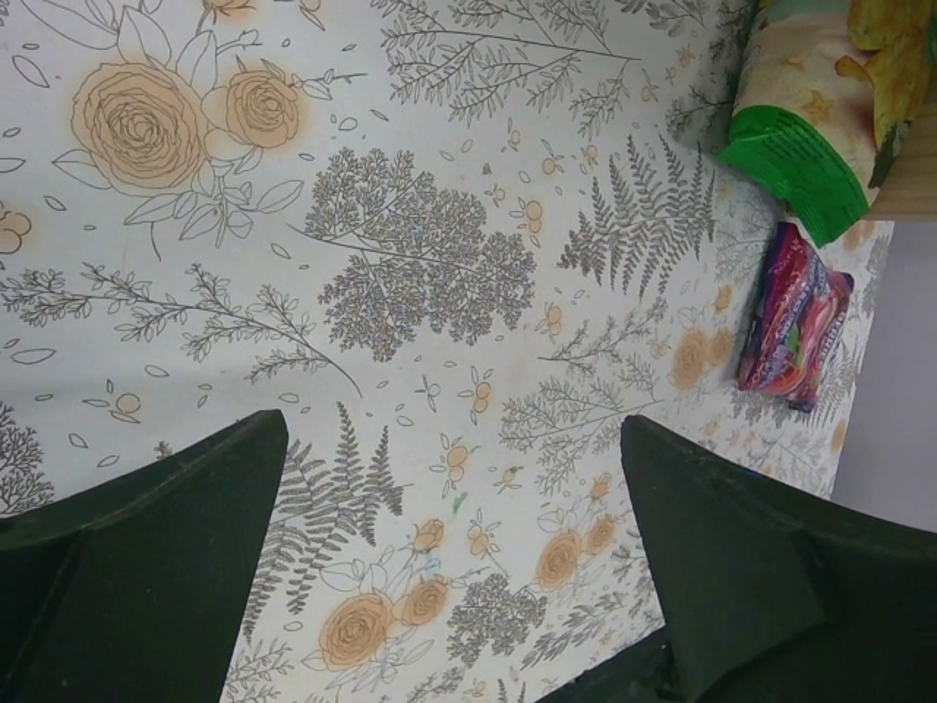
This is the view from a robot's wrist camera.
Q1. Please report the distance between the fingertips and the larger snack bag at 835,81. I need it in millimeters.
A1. 329

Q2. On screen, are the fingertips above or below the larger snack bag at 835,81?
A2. below

